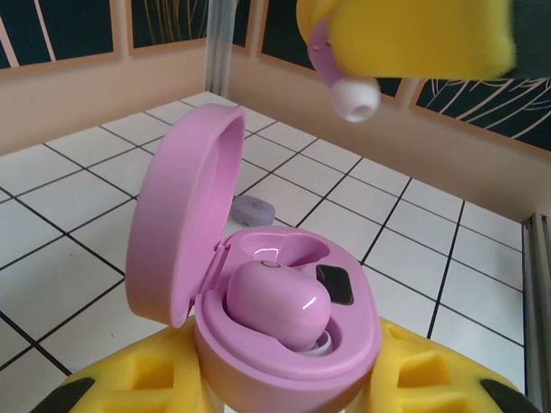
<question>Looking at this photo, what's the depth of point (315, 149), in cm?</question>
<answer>around 70 centimeters</answer>
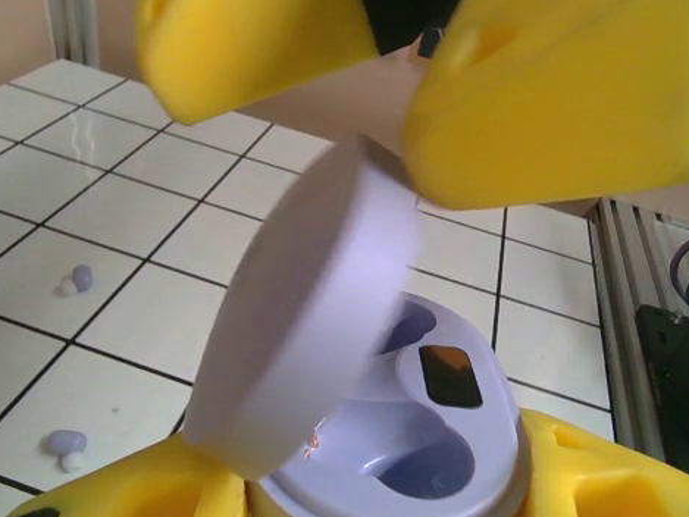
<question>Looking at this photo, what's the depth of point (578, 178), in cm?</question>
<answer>around 7 centimeters</answer>
